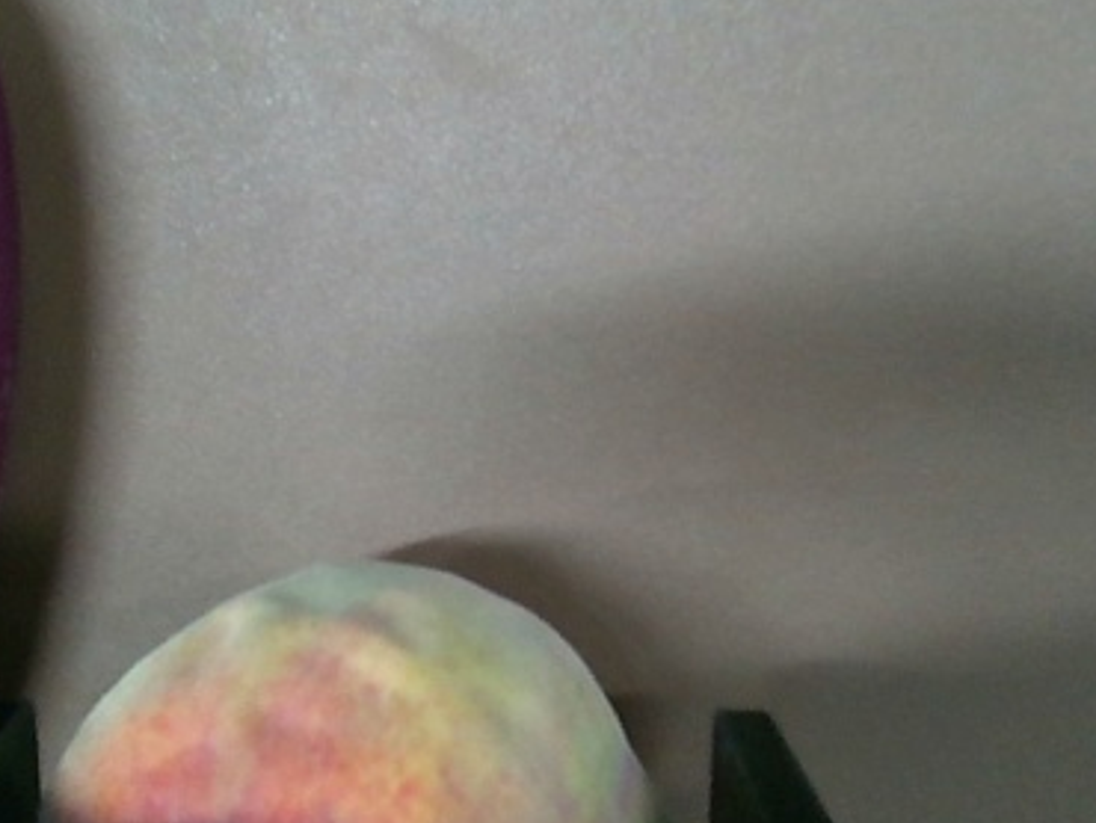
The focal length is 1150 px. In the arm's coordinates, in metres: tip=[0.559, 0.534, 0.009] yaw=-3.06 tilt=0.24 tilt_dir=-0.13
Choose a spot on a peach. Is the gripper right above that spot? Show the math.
Peach: at (365, 774)
Where the gripper would land: (385, 735)
Offset right in the picture: about 0.012 m
Offset up in the picture: about 0.016 m, ignoring height (the point only appears below the landing spot because of the viewpoint)
Picture right, in the arm's axes = (cos(yaw), sin(yaw)) = (cos(-3.06), sin(-3.06)) = (-0.997, -0.082)
Picture up, in the arm's axes = (-sin(yaw), cos(yaw)) = (0.082, -0.997)
Move = offset right * picture right + offset up * picture up = 0.012 * (-0.997, -0.082) + 0.016 * (0.082, -0.997) = (-0.011, -0.017) m
Target = tip + move = (0.559, 0.534) + (-0.011, -0.017) = (0.548, 0.517) m
Length of the move = sqrt((-0.011)^2 + (-0.017)^2) = 0.02025 m
Lined up (within 0.02 m)? 0.02025 >= 0.02, so no
